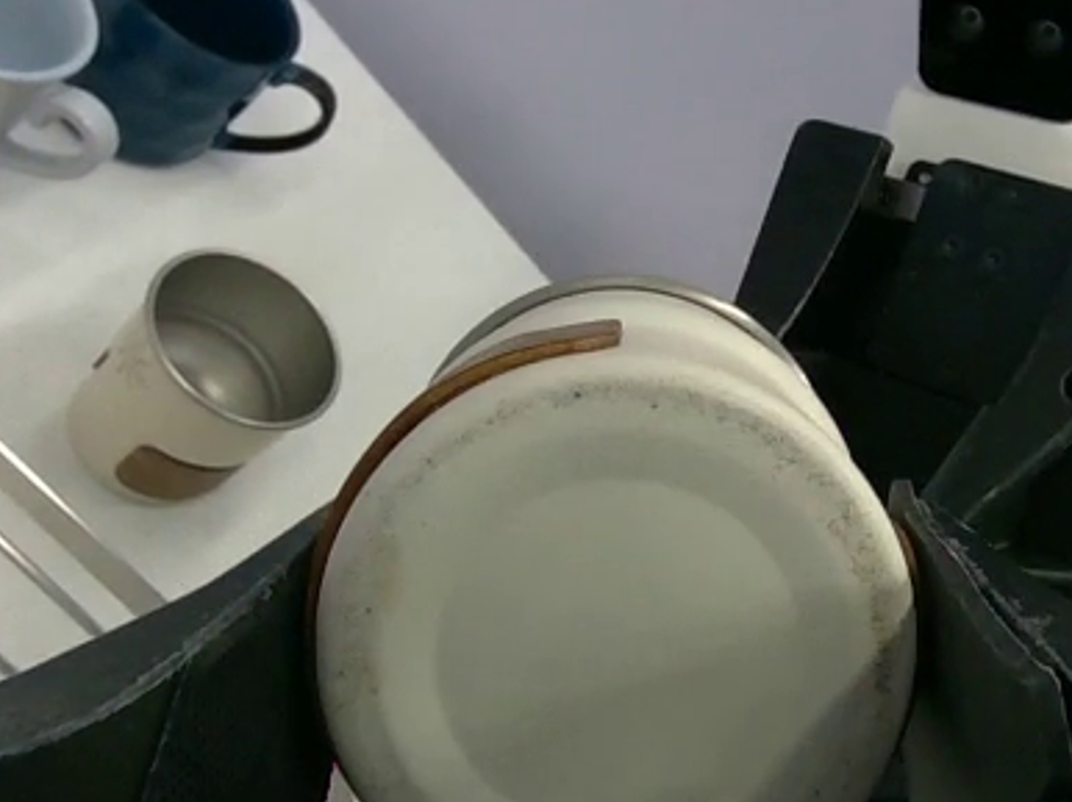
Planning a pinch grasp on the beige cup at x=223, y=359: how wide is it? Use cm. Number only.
6.5

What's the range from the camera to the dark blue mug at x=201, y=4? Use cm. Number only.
51.1

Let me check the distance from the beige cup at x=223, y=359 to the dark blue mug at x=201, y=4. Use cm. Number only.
18.7

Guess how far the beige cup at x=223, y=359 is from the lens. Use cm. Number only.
44.7

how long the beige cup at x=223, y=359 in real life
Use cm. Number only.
10.4

